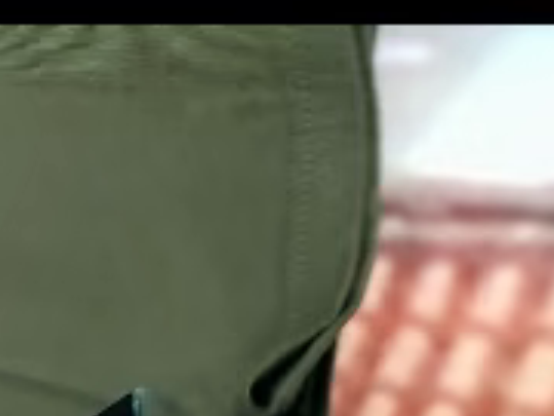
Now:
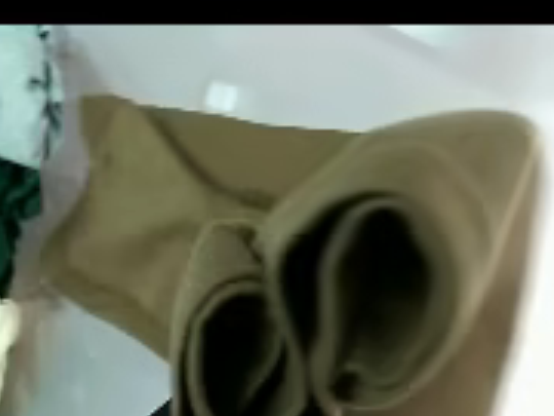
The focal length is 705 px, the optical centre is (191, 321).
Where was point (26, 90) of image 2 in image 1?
out of view
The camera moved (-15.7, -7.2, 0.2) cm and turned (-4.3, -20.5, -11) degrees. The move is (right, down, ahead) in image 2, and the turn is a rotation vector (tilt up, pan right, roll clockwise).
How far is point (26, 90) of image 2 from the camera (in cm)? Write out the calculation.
Same point in image 1: out of view, so can't triangulate
Depth by eye ≈ 70.9 cm
